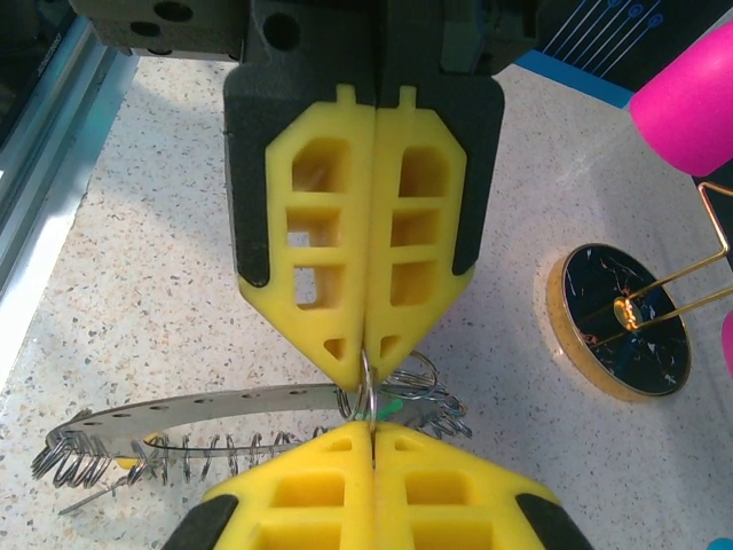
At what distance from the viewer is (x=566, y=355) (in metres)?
0.393

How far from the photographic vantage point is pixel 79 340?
10.07 inches

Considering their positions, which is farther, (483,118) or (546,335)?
(546,335)

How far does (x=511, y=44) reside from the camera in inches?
4.23

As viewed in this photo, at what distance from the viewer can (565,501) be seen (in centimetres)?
32.8

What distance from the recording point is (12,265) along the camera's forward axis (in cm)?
26.5

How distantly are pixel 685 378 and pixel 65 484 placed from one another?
48.0 cm

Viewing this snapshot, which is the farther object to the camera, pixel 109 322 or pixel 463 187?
pixel 109 322

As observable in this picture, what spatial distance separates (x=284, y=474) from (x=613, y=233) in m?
0.529

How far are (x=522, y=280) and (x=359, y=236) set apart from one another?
355 millimetres

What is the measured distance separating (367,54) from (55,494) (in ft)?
0.841

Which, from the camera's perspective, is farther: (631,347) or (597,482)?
(631,347)

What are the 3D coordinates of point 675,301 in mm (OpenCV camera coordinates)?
(339, 25, 490)

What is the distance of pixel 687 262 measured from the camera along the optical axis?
1.755 ft

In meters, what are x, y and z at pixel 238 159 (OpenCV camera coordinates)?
(-0.023, -0.021, 0.079)

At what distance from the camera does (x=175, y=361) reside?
271 mm

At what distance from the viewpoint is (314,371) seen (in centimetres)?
30.1

